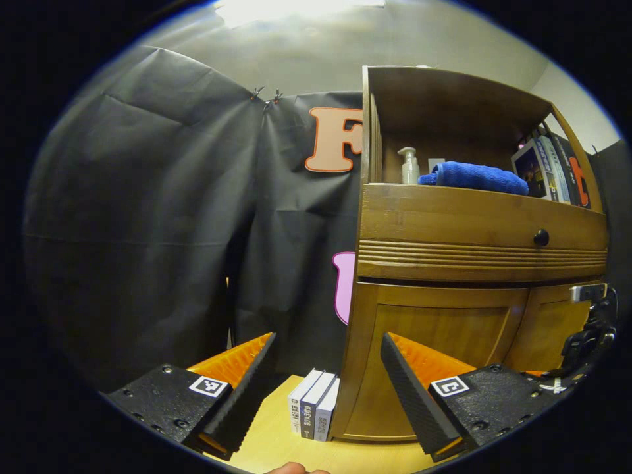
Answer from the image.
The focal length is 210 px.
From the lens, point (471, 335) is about 8.4 in away.
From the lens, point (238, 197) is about 23.1 in away.
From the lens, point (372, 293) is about 10.6 in away.
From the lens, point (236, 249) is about 22.5 in away.
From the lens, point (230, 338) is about 22.7 in away.
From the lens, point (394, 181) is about 25.0 in away.
